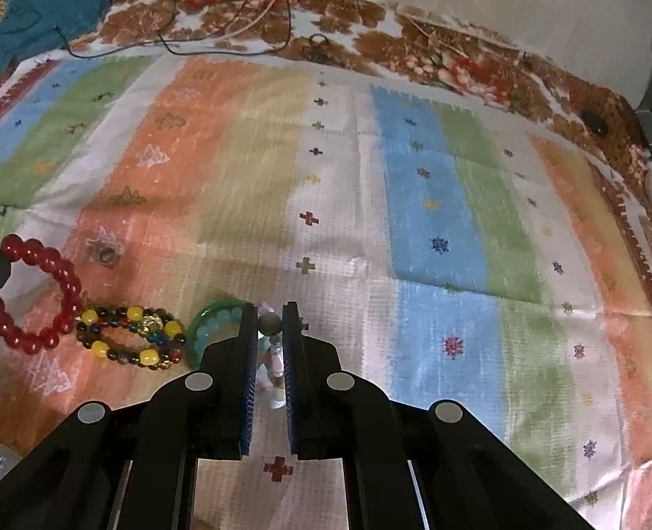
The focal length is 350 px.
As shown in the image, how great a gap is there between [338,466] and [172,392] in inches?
7.47

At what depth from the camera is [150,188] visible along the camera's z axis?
1.063ft

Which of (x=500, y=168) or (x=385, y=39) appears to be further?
(x=385, y=39)

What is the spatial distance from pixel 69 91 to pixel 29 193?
9.77 inches

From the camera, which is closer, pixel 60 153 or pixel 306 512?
pixel 306 512

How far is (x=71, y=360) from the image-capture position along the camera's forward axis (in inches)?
8.31

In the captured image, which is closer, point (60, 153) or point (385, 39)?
point (60, 153)

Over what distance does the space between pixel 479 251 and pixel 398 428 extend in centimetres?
33.8

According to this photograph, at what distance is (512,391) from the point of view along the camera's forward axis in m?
0.280

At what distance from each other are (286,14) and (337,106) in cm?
37.0

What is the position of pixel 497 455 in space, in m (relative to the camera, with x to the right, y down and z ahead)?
(0.037, 0.040, 0.058)

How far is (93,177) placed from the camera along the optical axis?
31.3cm

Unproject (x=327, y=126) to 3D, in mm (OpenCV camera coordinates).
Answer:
(5, -184, 437)

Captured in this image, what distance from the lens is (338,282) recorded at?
302mm

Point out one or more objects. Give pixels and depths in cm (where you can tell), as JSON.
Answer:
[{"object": "teal garment", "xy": [45, 0], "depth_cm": 43.7}, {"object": "red bead bracelet", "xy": [37, 296]}, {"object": "striped blanket", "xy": [417, 215], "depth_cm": 37.5}]

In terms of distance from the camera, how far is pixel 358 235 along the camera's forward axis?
13.33 inches

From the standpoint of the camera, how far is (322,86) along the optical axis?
495mm

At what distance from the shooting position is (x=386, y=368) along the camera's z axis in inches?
10.59
